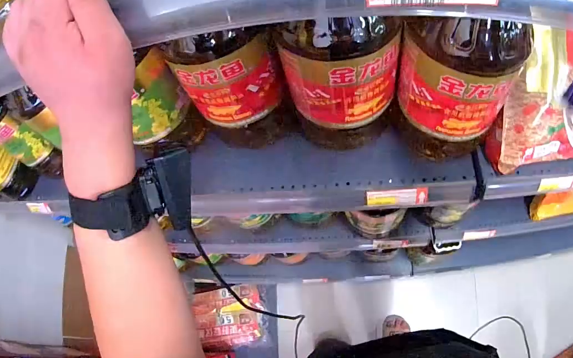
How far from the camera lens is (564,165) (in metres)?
0.44

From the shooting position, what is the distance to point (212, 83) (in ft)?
1.30

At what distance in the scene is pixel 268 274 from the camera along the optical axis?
1338mm

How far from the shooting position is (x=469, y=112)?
35.2cm

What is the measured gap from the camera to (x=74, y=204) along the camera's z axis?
0.21 m

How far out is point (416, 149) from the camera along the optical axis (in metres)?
0.51

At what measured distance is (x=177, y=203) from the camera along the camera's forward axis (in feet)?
0.88

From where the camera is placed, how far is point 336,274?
4.132 ft

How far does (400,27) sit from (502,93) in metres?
0.14

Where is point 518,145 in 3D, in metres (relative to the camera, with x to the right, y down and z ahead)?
(0.345, -0.050, 0.422)

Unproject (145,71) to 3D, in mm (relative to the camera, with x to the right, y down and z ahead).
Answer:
(-199, -145, 426)

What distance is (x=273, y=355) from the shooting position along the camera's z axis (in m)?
1.32

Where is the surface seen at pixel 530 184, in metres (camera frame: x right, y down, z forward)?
(0.408, 0.010, 0.465)
